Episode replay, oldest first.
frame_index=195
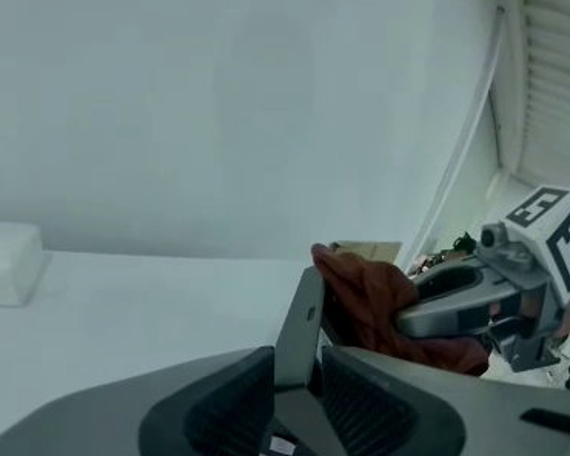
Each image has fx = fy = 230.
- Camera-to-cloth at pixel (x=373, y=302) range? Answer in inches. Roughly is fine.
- 7 inches
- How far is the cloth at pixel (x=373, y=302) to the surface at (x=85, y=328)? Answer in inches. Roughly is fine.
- 10 inches
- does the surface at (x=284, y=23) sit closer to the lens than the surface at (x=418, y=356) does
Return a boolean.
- false
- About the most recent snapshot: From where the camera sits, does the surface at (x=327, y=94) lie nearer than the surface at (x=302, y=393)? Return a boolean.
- false
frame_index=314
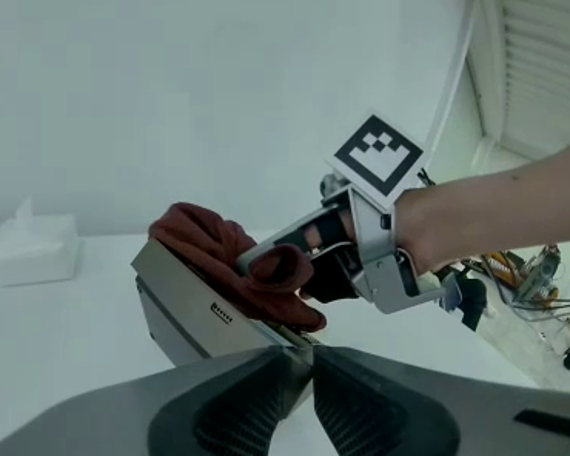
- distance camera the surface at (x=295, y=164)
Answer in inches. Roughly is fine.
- 25 inches
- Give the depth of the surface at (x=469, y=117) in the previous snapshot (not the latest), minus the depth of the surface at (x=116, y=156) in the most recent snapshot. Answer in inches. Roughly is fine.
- 26 inches
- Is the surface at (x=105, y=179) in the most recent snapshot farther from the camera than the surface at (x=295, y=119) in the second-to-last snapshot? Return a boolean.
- false
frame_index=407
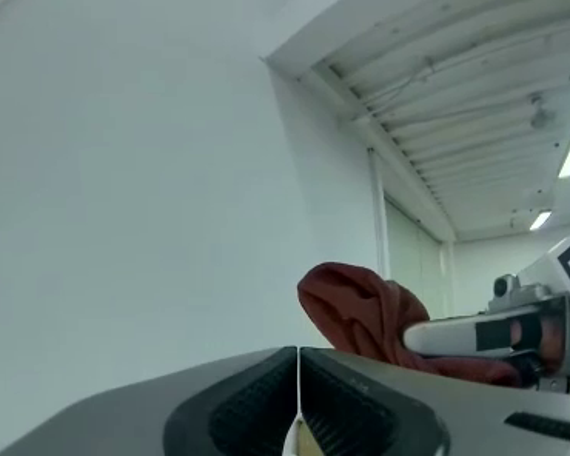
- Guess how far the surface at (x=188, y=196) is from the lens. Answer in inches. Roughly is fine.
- 26 inches
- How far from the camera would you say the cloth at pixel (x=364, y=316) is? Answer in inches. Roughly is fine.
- 6 inches
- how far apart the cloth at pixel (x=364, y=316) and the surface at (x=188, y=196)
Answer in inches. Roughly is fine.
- 25 inches
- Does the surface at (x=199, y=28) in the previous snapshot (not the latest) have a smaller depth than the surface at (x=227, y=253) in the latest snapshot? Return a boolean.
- true
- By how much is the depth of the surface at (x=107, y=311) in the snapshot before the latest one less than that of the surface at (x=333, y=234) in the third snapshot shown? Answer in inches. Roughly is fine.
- 38 inches
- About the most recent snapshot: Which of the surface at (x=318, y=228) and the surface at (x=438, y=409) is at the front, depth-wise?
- the surface at (x=438, y=409)
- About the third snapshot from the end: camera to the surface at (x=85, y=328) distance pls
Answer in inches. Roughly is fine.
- 7 inches
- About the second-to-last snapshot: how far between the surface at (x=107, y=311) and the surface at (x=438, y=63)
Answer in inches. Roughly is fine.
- 60 inches
